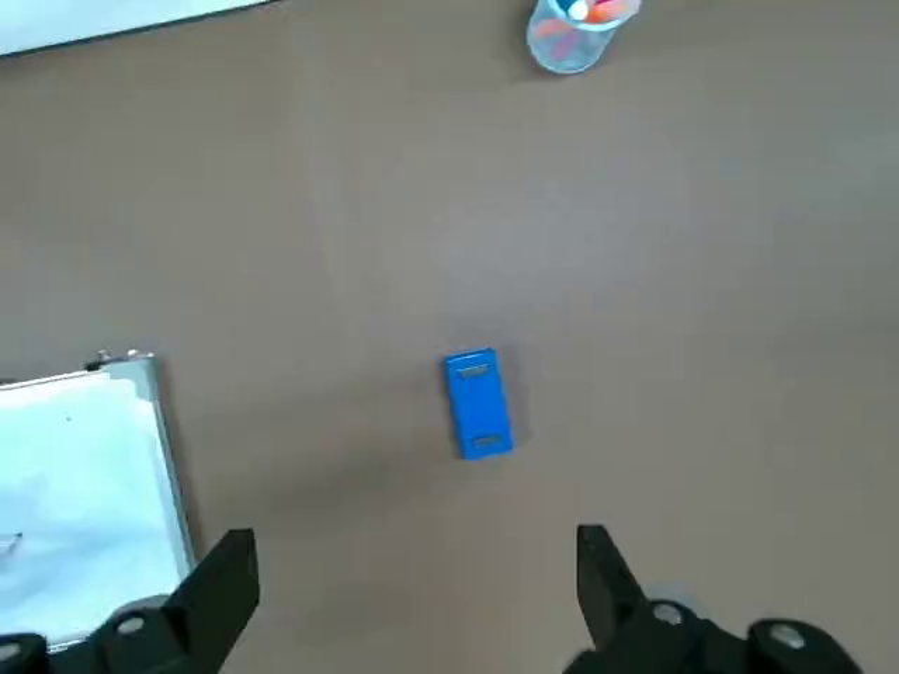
| the blue eraser at (472,372) distance from fingertips (millimetres) | 394 |
